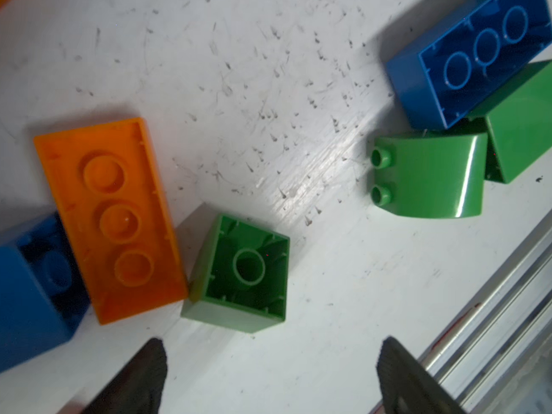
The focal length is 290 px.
Question: quick one: does the green lego near <239, 274> move right or left to get to the orange lego near <109, 221>? Answer in JSON.
Answer: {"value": "left"}

Question: Which vertical direction, in this photo, should the gripper move to put distance between itself and the green lego near <239, 274>? Answer in JSON.
Answer: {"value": "down"}

Question: Which vertical image direction should the gripper follow to line up with the orange lego near <109, 221>? Answer in JSON.
Answer: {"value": "up"}

